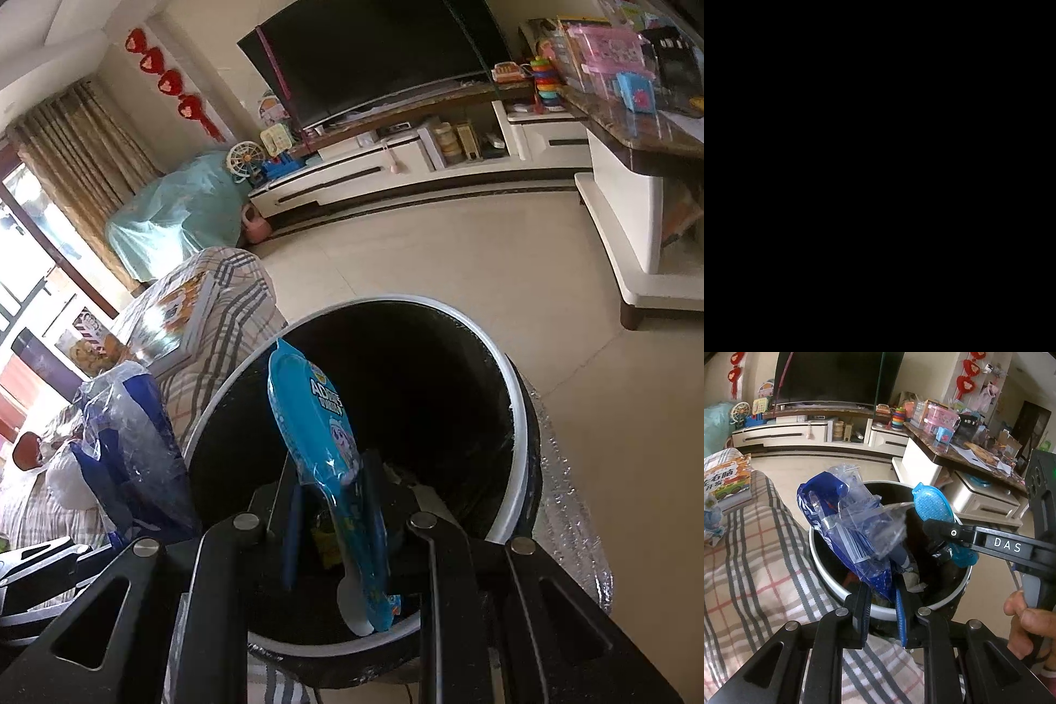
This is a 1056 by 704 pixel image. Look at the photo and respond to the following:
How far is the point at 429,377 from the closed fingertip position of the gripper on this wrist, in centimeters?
10.2

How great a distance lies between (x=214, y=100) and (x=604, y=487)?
102.91 inches

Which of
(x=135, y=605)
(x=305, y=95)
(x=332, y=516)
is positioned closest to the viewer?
(x=135, y=605)

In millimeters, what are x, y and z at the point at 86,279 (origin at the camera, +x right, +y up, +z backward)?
(-2085, 623, -1984)

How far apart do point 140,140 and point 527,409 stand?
3.23 metres

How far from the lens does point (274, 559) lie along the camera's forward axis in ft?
0.21

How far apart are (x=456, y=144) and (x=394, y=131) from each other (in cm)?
30.1

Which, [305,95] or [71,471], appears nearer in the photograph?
[71,471]

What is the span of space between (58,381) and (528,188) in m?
1.68

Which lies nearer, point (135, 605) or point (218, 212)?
point (135, 605)

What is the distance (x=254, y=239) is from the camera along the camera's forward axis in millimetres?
1952

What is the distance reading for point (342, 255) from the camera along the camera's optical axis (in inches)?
56.72

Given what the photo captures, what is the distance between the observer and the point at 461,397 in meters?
0.19

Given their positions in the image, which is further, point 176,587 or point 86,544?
point 86,544

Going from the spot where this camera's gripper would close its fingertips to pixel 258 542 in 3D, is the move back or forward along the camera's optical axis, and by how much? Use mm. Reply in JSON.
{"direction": "back", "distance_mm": 58}

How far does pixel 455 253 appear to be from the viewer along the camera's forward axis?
109.9 centimetres

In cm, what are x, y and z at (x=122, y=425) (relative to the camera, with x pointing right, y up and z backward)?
(-10.9, -3.4, -12.9)

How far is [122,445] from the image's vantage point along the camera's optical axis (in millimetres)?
125

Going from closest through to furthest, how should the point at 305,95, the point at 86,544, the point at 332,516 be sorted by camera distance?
the point at 332,516
the point at 86,544
the point at 305,95

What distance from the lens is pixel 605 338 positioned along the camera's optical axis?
2.024ft

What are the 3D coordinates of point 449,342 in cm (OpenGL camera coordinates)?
(5.3, 0.5, -17.5)

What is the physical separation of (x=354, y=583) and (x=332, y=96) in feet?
6.03

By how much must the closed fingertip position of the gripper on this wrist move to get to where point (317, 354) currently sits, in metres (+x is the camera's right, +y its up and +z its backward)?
(-0.015, 0.043, -0.099)

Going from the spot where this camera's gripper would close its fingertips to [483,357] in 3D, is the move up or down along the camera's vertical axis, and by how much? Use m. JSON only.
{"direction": "up", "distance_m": 0.042}

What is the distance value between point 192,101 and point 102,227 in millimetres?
1154

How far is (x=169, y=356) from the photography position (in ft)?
1.06

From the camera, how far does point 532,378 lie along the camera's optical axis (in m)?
0.66
